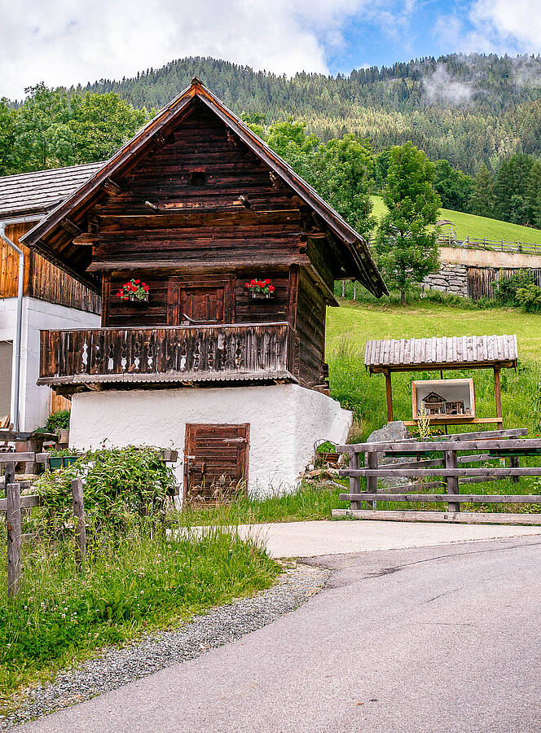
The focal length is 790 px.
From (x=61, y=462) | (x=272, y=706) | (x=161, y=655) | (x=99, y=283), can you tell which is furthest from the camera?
(x=99, y=283)

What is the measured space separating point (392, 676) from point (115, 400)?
45.1 ft

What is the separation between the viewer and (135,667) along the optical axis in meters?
5.57

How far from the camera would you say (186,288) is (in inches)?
739

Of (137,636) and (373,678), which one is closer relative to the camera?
(373,678)

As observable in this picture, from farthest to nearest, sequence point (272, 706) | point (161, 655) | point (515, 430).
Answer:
point (515, 430), point (161, 655), point (272, 706)

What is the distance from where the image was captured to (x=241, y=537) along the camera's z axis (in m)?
10.7

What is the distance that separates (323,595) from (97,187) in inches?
502

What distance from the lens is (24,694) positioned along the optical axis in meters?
5.17

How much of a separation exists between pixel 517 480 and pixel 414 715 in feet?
39.4

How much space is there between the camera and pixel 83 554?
24.7 ft

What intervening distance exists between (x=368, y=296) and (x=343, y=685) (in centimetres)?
4385

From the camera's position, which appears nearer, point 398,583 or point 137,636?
point 137,636

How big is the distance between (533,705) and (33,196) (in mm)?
23439

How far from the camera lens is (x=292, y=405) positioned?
17125 millimetres

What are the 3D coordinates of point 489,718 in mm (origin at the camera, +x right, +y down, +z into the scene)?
(1195, 1926, 4305)

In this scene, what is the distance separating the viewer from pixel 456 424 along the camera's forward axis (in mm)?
18672

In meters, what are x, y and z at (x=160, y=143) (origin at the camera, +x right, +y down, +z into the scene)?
(-2.62, -5.34, 18.86)

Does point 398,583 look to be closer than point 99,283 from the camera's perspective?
Yes

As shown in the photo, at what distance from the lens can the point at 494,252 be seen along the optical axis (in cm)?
5794

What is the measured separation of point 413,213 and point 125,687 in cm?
4624

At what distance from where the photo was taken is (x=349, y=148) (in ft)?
169

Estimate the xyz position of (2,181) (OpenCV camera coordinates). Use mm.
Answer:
(-9567, -6625, 28156)
